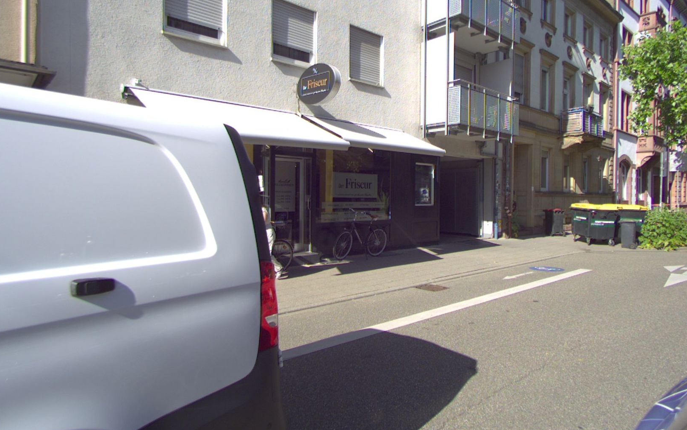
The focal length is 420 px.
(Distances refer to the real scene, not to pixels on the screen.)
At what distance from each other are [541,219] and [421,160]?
25.6 ft

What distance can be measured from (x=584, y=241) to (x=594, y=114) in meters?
6.46

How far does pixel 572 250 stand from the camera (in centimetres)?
1266

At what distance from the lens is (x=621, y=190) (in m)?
24.0

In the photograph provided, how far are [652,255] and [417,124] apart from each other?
729cm

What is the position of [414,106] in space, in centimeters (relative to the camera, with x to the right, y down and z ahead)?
(205, -296, 1188)

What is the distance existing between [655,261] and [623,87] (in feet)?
56.8

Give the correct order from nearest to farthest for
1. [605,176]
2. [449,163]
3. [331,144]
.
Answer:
[331,144] → [449,163] → [605,176]

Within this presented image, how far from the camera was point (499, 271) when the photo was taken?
9.29m

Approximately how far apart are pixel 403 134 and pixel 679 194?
33368 mm

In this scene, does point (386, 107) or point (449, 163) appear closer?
point (386, 107)

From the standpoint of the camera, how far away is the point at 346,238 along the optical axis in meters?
9.97

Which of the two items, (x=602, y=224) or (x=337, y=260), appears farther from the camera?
(x=602, y=224)

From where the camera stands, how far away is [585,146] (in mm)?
19774

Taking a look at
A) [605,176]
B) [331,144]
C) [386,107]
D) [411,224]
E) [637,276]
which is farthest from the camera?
[605,176]

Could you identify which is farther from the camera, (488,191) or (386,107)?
(488,191)

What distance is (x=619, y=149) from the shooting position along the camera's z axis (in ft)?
76.4

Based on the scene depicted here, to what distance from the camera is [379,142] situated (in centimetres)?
872

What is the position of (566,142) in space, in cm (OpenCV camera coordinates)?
(964, -300, 1822)

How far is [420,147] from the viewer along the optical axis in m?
9.63

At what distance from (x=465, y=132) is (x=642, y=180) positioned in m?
21.8

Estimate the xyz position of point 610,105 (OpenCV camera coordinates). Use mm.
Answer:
(14242, -5608, 22531)

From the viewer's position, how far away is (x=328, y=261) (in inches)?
372
